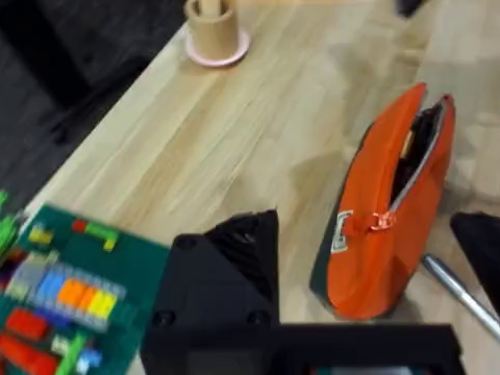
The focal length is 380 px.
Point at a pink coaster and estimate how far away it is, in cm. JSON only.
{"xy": [244, 38], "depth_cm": 48.8}
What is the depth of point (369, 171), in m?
0.31
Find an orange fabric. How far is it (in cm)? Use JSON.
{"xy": [371, 267], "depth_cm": 27.5}
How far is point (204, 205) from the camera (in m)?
0.39
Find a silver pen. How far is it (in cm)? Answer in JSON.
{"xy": [433, 265], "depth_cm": 35.0}
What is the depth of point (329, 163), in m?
0.41
